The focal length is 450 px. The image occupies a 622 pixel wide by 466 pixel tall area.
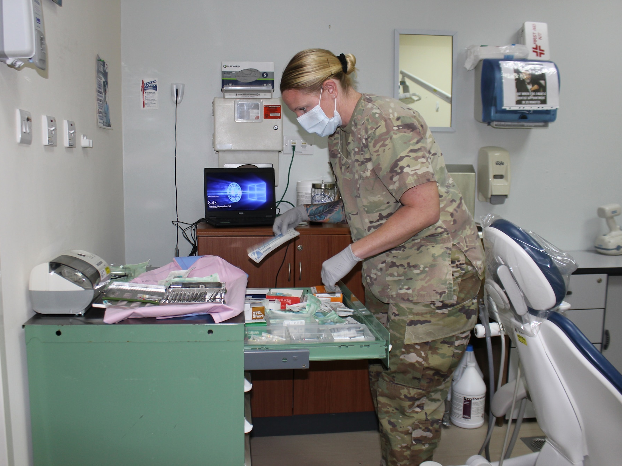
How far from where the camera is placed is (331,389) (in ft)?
7.16

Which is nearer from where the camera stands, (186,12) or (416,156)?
(416,156)

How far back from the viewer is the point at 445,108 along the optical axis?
2652mm

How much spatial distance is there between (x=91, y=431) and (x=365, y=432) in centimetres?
146

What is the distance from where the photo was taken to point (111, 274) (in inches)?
56.6

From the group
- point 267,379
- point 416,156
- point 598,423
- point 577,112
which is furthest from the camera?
point 577,112

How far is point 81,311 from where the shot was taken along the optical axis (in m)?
1.22

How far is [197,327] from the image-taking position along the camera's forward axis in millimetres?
1159

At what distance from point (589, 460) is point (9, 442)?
143cm

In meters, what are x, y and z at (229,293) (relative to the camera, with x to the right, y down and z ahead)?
(-0.25, 0.18, 1.39)

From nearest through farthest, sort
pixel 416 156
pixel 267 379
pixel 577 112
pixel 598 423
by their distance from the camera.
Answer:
pixel 598 423 → pixel 416 156 → pixel 267 379 → pixel 577 112

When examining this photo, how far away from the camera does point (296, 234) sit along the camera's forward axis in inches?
69.9

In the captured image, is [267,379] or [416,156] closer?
[416,156]

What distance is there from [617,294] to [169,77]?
262 centimetres

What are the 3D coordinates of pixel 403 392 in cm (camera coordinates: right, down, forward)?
(29, 50, 142)

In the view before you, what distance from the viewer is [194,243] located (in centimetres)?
251

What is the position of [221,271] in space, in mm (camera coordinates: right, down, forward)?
(-310, 132, 1559)

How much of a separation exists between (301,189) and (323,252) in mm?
456

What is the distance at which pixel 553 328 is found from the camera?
1077 millimetres

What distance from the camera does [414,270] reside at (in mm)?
1405

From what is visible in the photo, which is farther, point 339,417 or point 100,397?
point 339,417

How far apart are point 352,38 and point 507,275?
1.83 meters

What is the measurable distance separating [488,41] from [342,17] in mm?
863
